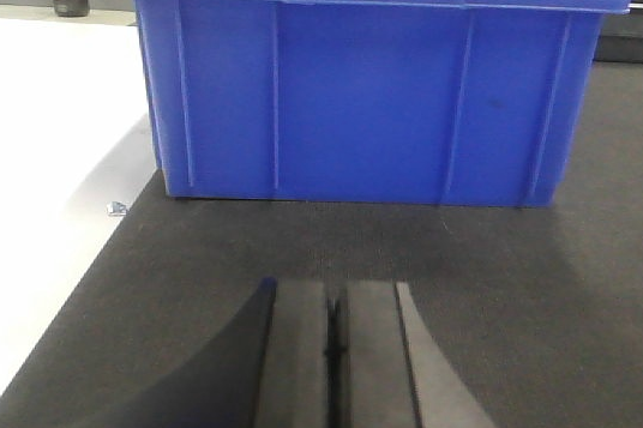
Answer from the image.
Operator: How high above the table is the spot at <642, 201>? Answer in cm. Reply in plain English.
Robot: It's 0.0 cm up.
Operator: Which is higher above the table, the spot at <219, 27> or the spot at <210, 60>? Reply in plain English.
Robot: The spot at <219, 27> is higher.
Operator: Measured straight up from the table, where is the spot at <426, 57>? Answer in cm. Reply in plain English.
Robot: Its height is 12.3 cm.
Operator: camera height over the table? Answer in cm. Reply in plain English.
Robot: The camera is at 21.0 cm.
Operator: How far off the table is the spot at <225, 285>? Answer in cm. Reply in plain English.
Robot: It's 0.0 cm up.
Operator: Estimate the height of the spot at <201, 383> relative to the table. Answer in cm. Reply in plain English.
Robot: It's 15.2 cm up.
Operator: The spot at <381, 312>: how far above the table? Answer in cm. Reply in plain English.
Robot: It's 14.8 cm up.
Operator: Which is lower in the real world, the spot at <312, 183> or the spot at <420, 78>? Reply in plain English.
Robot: It's the spot at <312, 183>.
